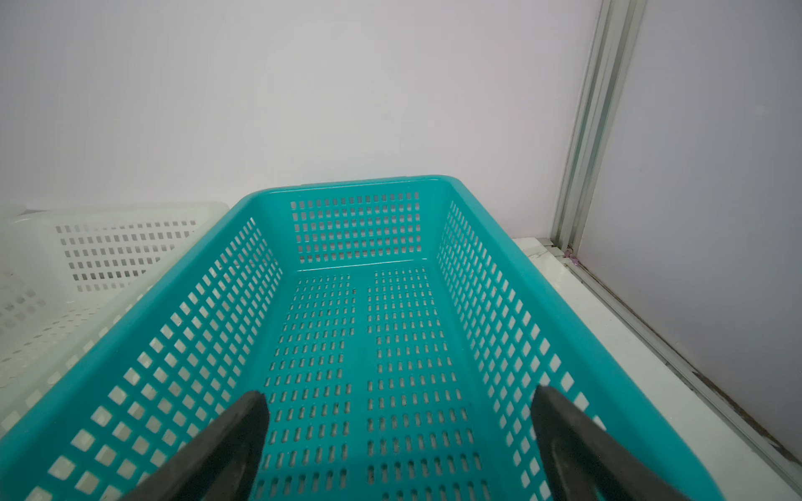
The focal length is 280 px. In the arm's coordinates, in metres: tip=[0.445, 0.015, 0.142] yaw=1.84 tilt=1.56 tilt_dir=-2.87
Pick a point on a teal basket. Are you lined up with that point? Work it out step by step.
Teal basket: at (360, 299)
Spot straight below the gripper: below the picture
Offset right in the picture ≈ -0.045 m
Offset up in the picture ≈ 0.202 m
Picture right, in the arm's axes = (cos(yaw), sin(yaw)) = (cos(1.84), sin(1.84)) = (-0.266, 0.964)
Picture up, in the arm's axes = (-sin(yaw), cos(yaw)) = (-0.964, -0.266)
Move = offset right × picture right + offset up × picture up = -0.045 × (-0.266, 0.964) + 0.202 × (-0.964, -0.266) = (-0.183, -0.097) m
Target = tip + move = (0.445, 0.015) + (-0.183, -0.097) = (0.262, -0.082) m
Length of the move = √((-0.183)² + (-0.097)²) = 0.207 m
Lined up (within 0.02 m)? 0.207 ≥ 0.02, so no
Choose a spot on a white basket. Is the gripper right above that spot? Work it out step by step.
White basket: at (76, 258)
Spot straight below the gripper: below the picture
Offset right in the picture ≈ -0.362 m
Offset up in the picture ≈ 0.216 m
Picture right, in the arm's axes = (cos(yaw), sin(yaw)) = (cos(1.84), sin(1.84)) = (-0.266, 0.964)
Picture up, in the arm's axes = (-sin(yaw), cos(yaw)) = (-0.964, -0.266)
Move = offset right × picture right + offset up × picture up = -0.362 × (-0.266, 0.964) + 0.216 × (-0.964, -0.266) = (-0.112, -0.406) m
Target = tip + move = (0.445, 0.015) + (-0.112, -0.406) = (0.333, -0.391) m
Length of the move = √((-0.112)² + (-0.406)²) = 0.421 m
Lined up (within 0.02 m)? 0.421 ≥ 0.02, so no
